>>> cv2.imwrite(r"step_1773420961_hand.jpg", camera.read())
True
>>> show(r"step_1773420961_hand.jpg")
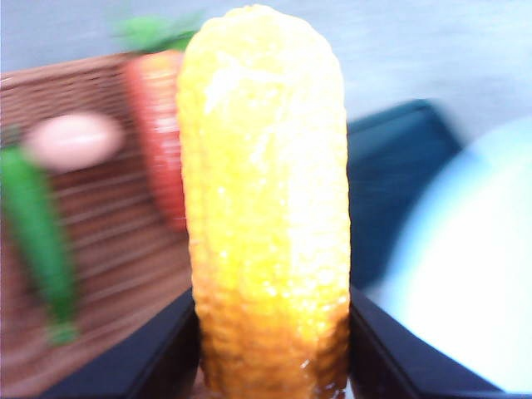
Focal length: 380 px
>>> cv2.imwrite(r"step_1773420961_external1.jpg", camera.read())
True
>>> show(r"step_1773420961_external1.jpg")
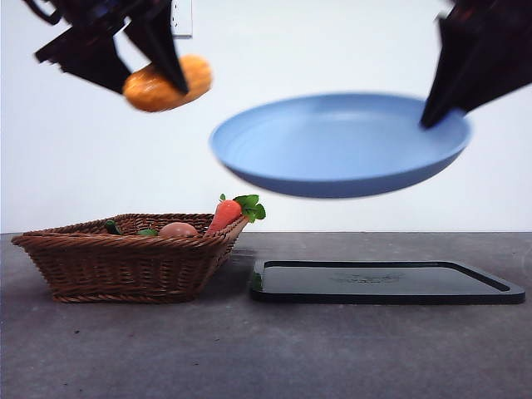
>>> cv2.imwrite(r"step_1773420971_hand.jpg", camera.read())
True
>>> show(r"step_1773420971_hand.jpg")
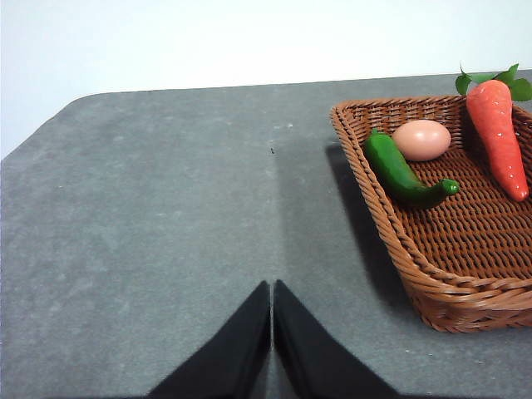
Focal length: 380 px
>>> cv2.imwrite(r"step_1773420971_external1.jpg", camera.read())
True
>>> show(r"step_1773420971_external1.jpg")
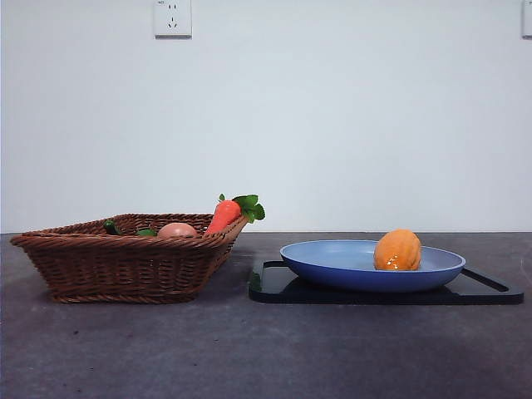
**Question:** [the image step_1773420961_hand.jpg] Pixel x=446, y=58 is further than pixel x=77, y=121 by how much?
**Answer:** Depth-wise, pixel x=446, y=58 exceeds pixel x=77, y=121 by 21.4cm.

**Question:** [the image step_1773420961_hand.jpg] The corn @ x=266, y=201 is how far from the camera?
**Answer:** The range from the camera to the corn @ x=266, y=201 is 8.2cm.

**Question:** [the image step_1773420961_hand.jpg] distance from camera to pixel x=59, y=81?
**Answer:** Relative to the camera, pixel x=59, y=81 sits at a depth of 30.4cm.

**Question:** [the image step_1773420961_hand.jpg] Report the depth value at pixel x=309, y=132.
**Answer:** In camera coordinates, pixel x=309, y=132 has a depth of 8.4cm.

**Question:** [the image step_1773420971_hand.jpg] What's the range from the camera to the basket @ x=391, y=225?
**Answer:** The distance between the lens and the basket @ x=391, y=225 is 24.5cm.

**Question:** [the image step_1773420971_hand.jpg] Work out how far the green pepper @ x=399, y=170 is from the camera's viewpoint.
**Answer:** The range from the camera to the green pepper @ x=399, y=170 is 34.6cm.

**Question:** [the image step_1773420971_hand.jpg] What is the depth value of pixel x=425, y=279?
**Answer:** Judging by eye, pixel x=425, y=279 is 20.6cm from the camera.

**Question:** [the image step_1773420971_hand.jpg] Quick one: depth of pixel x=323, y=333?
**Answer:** The distance between the lens and pixel x=323, y=333 is 8.7cm.

